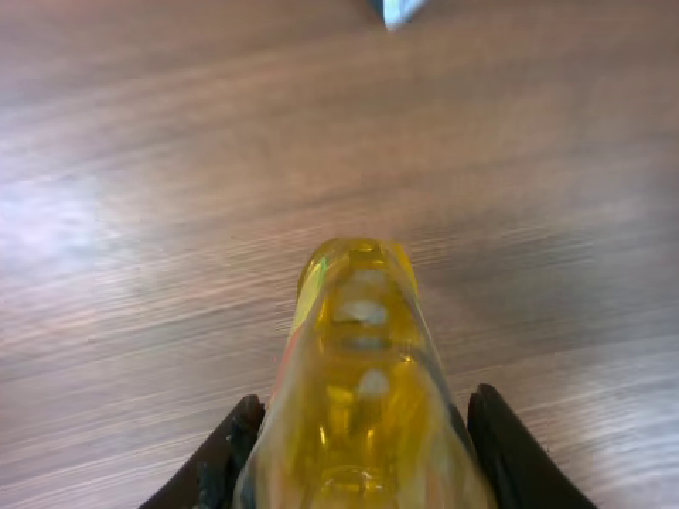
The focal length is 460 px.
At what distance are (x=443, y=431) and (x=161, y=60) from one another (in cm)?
29.7

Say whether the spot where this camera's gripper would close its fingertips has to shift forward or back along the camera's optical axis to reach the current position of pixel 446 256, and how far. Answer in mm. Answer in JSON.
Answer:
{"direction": "forward", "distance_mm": 212}

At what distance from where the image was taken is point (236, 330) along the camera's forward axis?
1.017ft

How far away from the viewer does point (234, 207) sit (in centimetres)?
30.4

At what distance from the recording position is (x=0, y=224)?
30.4 centimetres

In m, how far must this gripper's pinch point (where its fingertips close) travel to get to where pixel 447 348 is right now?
0.23

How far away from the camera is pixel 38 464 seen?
31.6 cm

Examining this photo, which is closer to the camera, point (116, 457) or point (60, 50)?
point (60, 50)

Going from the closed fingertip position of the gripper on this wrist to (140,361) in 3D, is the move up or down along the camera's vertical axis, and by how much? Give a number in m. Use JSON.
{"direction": "down", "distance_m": 0.037}

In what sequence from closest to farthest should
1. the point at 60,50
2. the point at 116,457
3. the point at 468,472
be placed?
1. the point at 468,472
2. the point at 60,50
3. the point at 116,457

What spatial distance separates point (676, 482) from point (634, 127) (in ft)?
0.87

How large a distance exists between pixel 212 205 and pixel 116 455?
0.594 ft

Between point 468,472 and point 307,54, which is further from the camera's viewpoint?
point 307,54

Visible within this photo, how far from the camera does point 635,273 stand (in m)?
0.31

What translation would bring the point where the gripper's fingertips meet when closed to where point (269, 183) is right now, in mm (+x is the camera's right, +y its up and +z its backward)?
(-50, 80, -208)

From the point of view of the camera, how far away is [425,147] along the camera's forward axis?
0.30 meters

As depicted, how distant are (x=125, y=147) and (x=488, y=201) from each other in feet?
0.79

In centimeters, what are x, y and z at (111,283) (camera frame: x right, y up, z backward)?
(-14.8, -1.9, -30.7)

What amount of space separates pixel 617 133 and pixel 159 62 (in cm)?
30.7

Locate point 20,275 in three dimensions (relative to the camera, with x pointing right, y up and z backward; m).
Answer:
(-0.205, -0.013, -0.306)

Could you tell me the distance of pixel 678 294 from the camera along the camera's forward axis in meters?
0.31

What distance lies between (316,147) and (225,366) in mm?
157

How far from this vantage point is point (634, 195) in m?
0.31

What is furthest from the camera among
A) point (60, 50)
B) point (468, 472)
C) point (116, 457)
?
point (116, 457)

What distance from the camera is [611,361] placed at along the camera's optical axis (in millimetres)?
316

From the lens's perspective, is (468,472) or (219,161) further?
(219,161)

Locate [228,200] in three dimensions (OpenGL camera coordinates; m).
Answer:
(-0.072, 0.035, -0.303)
